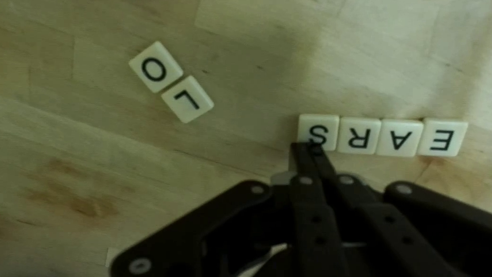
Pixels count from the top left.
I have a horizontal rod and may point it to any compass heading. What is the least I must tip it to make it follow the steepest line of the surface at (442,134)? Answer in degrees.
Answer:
3 degrees.
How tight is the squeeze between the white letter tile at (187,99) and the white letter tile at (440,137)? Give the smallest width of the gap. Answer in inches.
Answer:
3.8 in.
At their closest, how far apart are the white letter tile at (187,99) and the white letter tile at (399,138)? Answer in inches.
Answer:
3.1 in.
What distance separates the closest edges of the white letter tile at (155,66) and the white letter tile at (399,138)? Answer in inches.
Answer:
3.7 in.
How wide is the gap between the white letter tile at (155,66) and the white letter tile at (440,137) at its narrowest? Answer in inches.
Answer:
4.4 in.
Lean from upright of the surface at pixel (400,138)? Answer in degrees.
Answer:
88 degrees.
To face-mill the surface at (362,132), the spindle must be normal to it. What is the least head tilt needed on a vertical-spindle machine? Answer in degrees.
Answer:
3 degrees.
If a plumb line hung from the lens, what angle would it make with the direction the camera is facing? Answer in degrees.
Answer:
33 degrees.
